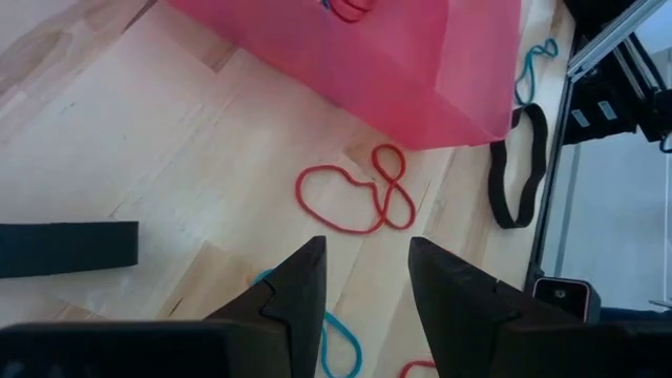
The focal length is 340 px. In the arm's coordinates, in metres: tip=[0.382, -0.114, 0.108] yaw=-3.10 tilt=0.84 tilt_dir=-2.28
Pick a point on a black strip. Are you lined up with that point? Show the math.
Black strip: pixel (45, 250)
Spot straight below the gripper: (251, 259)
Gap right in the image: about -0.086 m
Gap up in the image: about 0.001 m
Image right, in the arm's axes = (cos(yaw), sin(yaw)) = (cos(-3.10), sin(-3.10)) = (-0.999, -0.042)
Image up, in the arm's axes = (-sin(yaw), cos(yaw)) = (0.042, -0.999)
Move = gap right * image right + gap up * image up = -0.086 * (-0.999, -0.042) + 0.001 * (0.042, -0.999) = (0.086, 0.003) m
New position = tip + move = (0.382, -0.114) + (0.086, 0.003) = (0.468, -0.111) m
Length of the move = sqrt(0.086^2 + 0.003^2) = 0.086 m
Lined up (within 0.02 m)? 0.086 >= 0.02, so no
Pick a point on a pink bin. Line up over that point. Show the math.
Pink bin: pixel (448, 103)
Spot straight below the gripper: (251, 259)
Gap right in the image: about 0.079 m
Gap up in the image: about 0.085 m
Image right, in the arm's axes = (cos(yaw), sin(yaw)) = (cos(-3.10), sin(-3.10)) = (-0.999, -0.042)
Image up, in the arm's axes = (-sin(yaw), cos(yaw)) = (0.042, -0.999)
Move = gap right * image right + gap up * image up = 0.079 * (-0.999, -0.042) + 0.085 * (0.042, -0.999) = (-0.075, -0.088) m
New position = tip + move = (0.382, -0.114) + (-0.075, -0.088) = (0.307, -0.202) m
Length of the move = sqrt((-0.075)^2 + (-0.088)^2) = 0.116 m
Lined up to begin with (within 0.02 m)? 0.116 >= 0.02, so no
